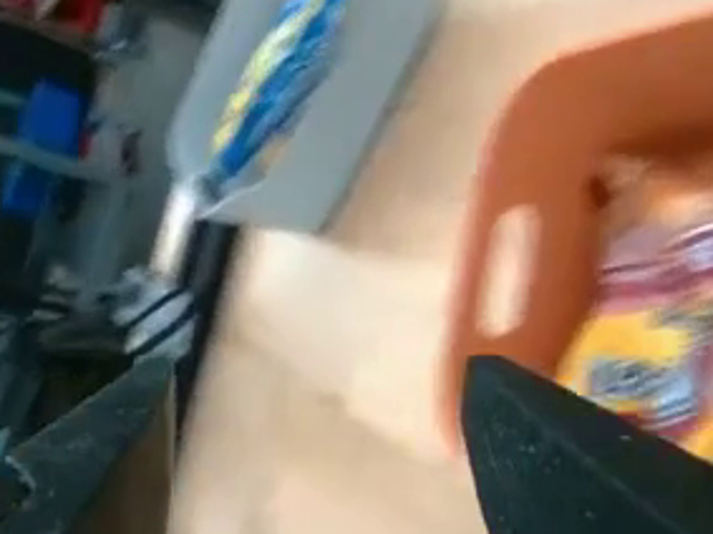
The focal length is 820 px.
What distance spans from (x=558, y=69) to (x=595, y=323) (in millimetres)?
86

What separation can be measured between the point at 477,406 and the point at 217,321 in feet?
1.872

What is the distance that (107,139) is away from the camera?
3.903m

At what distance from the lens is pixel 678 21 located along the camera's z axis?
0.823 feet

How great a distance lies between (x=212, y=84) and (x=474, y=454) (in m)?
0.524

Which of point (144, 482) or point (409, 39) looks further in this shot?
point (409, 39)

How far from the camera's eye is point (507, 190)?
305 mm

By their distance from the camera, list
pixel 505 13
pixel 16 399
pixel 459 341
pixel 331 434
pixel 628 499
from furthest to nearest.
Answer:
pixel 16 399, pixel 331 434, pixel 505 13, pixel 459 341, pixel 628 499

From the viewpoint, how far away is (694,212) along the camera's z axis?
269 millimetres

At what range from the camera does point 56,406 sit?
0.587 m

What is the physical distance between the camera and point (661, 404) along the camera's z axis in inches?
9.93

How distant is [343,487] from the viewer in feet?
1.512

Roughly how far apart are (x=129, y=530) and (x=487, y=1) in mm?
429

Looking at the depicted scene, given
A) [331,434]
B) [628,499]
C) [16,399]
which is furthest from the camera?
[16,399]

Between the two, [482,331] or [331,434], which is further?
[331,434]

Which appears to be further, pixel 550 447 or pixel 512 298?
pixel 512 298

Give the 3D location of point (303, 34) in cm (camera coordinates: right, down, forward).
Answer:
(-3.1, -13.0, 45.4)

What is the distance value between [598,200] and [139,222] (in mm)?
3159

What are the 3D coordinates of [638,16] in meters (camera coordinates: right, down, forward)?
(0.119, -0.108, 0.368)

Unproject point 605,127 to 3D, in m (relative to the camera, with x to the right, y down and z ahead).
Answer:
(0.087, -0.050, 0.305)

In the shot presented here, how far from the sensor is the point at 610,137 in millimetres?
309

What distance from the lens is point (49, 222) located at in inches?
140.35

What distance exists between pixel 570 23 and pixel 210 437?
39.3cm
